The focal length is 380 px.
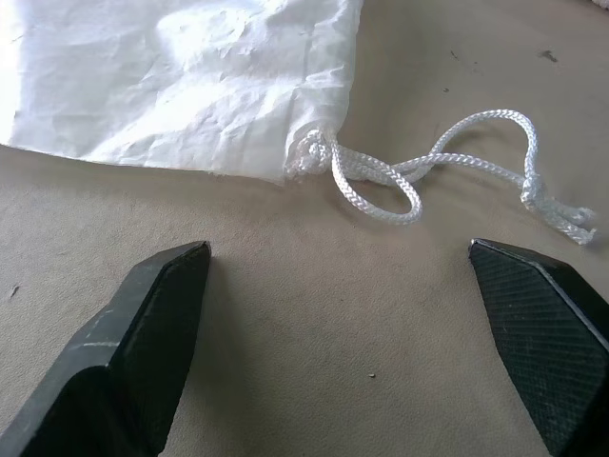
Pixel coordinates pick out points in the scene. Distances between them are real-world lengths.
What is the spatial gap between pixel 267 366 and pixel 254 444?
16 millimetres

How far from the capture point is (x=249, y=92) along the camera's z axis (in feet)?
0.331

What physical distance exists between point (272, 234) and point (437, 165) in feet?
0.176

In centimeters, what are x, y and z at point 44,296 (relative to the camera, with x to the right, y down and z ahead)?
(-6.0, 1.5, 8.6)

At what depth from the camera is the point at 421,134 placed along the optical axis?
0.380 ft

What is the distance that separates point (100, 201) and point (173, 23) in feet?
0.182

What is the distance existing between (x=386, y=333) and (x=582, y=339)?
0.039 metres

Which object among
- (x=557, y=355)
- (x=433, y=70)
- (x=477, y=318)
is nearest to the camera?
(x=557, y=355)

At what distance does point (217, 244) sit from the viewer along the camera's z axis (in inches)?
3.86

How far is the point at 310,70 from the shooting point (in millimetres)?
103

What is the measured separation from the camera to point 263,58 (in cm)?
10.4

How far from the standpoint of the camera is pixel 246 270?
0.096 meters

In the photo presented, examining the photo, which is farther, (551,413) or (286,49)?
(286,49)

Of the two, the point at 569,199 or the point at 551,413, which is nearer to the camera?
the point at 551,413

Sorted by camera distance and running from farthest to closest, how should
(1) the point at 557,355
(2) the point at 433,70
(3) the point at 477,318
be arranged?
(2) the point at 433,70 → (3) the point at 477,318 → (1) the point at 557,355

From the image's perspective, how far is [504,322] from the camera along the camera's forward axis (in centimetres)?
9.0

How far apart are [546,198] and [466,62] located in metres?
0.061

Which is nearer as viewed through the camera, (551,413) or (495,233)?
(551,413)

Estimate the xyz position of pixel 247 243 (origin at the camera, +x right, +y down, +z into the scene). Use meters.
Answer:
(-0.015, 0.003, 0.099)

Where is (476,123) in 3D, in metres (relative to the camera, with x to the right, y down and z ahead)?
(0.056, -0.035, 0.121)

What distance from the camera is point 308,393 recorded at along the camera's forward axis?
0.083m

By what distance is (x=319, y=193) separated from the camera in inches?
4.10
